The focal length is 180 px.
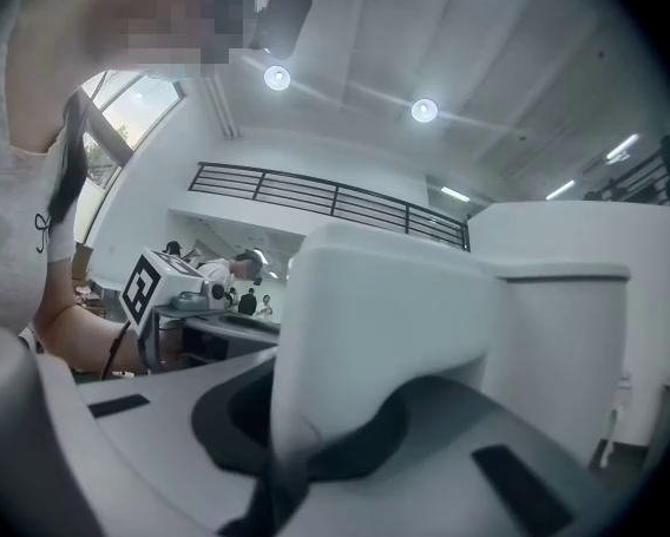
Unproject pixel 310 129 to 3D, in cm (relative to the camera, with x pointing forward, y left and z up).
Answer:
(316.6, 45.9, 295.7)

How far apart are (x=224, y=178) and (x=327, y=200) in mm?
2077

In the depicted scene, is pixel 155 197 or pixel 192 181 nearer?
pixel 155 197

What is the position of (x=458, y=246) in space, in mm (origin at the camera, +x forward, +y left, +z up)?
(3325, -2546, 437)

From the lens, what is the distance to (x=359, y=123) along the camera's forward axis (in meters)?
3.063

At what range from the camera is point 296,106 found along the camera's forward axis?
110.76 inches

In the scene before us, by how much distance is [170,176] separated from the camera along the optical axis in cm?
213.2

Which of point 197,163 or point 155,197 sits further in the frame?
point 197,163

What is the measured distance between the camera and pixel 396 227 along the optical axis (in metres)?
3.183

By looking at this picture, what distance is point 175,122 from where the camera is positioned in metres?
1.697

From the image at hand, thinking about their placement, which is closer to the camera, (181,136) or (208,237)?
(181,136)

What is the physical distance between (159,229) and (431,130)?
569.9 centimetres

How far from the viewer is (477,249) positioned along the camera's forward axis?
2.966 metres

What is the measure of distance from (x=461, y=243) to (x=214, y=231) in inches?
221.19

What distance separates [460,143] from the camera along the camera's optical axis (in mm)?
3078

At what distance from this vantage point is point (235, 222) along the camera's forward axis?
2.662 metres

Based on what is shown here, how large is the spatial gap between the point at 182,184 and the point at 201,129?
3.935 feet

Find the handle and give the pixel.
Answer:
(378, 327)
